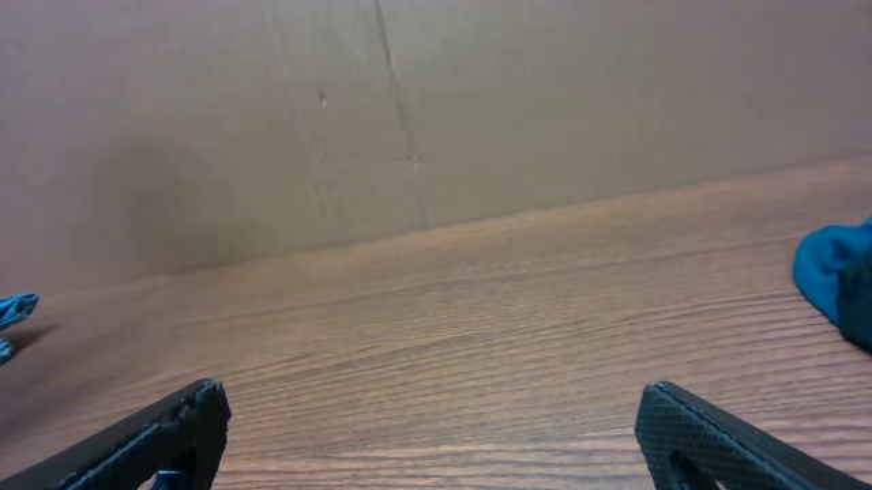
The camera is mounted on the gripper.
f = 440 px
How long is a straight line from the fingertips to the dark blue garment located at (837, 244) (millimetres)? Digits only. 436
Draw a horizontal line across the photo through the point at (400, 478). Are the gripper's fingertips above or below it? above
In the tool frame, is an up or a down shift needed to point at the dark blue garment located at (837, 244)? down
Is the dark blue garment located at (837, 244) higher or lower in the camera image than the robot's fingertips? higher
